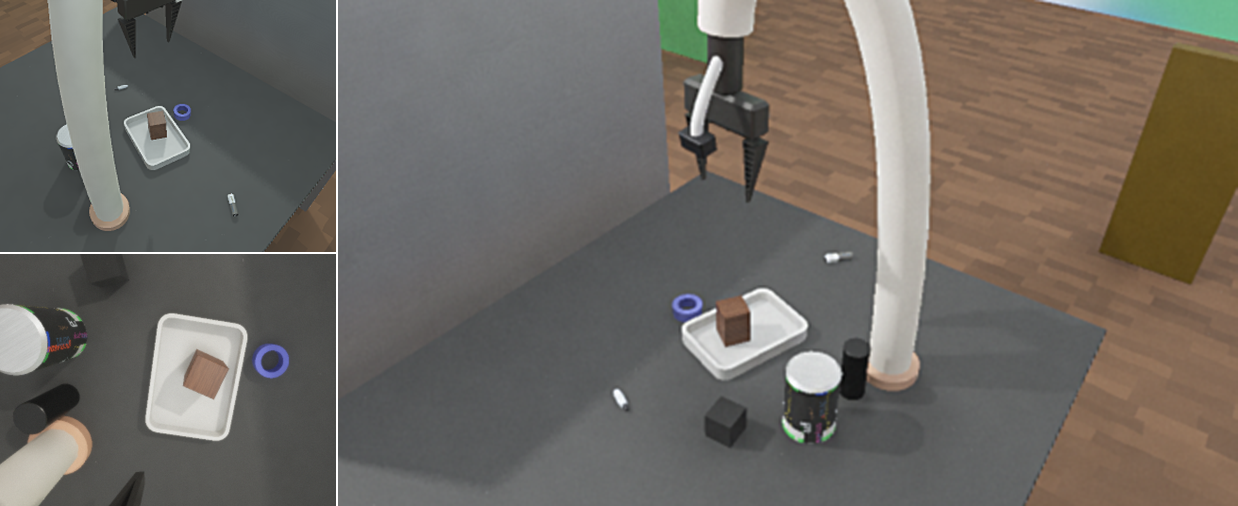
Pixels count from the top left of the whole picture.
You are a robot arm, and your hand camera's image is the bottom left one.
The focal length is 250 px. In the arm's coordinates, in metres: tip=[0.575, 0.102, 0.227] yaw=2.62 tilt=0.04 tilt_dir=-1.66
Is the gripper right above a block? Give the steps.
Block: at (205, 374)
Going straight down, the gripper lands at: (210, 370)
Error right in the image ≈ -0.006 m
Error up in the image ≈ -0.005 m
Image right, in the arm's axes = (cos(yaw), sin(yaw)) = (cos(2.62), sin(2.62)) = (-0.867, 0.498)
Image up, in the arm's axes = (-sin(yaw), cos(yaw)) = (-0.498, -0.867)
Move = error right × image right + error up × image up = -0.006 × (-0.867, 0.498) + (-0.005) × (-0.498, -0.867) = (0.008, 0.001) m
Target = tip + move = (0.575, 0.102) + (0.008, 0.001) = (0.583, 0.103) m
Length of the move = √(0.008² + 0.001²) = 0.008 m
Lined up (within 0.02 m)? 0.008 < 0.02, so yes
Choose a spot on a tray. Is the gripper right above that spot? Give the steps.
Tray: at (171, 370)
Going straight down, the gripper lands at: (210, 370)
Error right in the image ≈ -0.054 m
Error up in the image ≈ -0.011 m
Image right, in the arm's axes = (cos(yaw), sin(yaw)) = (cos(2.62), sin(2.62)) = (-0.867, 0.498)
Image up, in the arm's axes = (-sin(yaw), cos(yaw)) = (-0.498, -0.867)
Move = error right × image right + error up × image up = -0.054 × (-0.867, 0.498) + (-0.011) × (-0.498, -0.867) = (0.052, -0.017) m
Target = tip + move = (0.575, 0.102) + (0.052, -0.017) = (0.627, 0.085) m
Length of the move = √(0.052² + (-0.017)²) = 0.055 m
Lined up (within 0.02 m)? 0.055 ≥ 0.02, so no
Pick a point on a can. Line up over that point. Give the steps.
Can: at (28, 337)
Going straight down, the gripper lands at: (210, 370)
Error right in the image ≈ -0.189 m
Error up in the image ≈ 0.048 m
Image right, in the arm's axes = (cos(yaw), sin(yaw)) = (cos(2.62), sin(2.62)) = (-0.867, 0.498)
Image up, in the arm's axes = (-sin(yaw), cos(yaw)) = (-0.498, -0.867)
Move = error right × image right + error up × image up = -0.189 × (-0.867, 0.498) + 0.048 × (-0.498, -0.867) = (0.140, -0.136) m
Target = tip + move = (0.575, 0.102) + (0.140, -0.136) = (0.715, -0.034) m
Length of the move = √(0.140² + (-0.136)²) = 0.195 m
Already lined up (within 0.02 m)? 0.195 ≥ 0.02, so no
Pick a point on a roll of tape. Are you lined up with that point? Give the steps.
Roll of tape: at (280, 365)
Going straight down, the gripper lands at: (210, 370)
Error right in the image ≈ 0.106 m
Error up in the image ≈ -0.005 m
Image right, in the arm's axes = (cos(yaw), sin(yaw)) = (cos(2.62), sin(2.62)) = (-0.867, 0.498)
Image up, in the arm's axes = (-sin(yaw), cos(yaw)) = (-0.498, -0.867)
Move = error right × image right + error up × image up = 0.106 × (-0.867, 0.498) + (-0.005) × (-0.498, -0.867) = (-0.089, 0.057) m
Target = tip + move = (0.575, 0.102) + (-0.089, 0.057) = (0.486, 0.159) m
Length of the move = √((-0.089)² + 0.057²) = 0.106 m
Lined up (within 0.02 m)? 0.106 ≥ 0.02, so no
